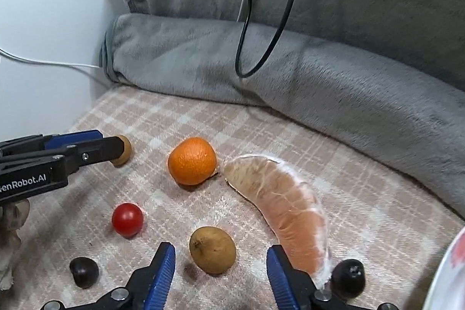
**Question:** the kiwi at (211, 244) broader than 2 inches
Reply YES or NO.
**Answer:** NO

**Question:** What's the camera depth reading for the peeled pomelo segment?
**Answer:** Looks like 5.6 inches.

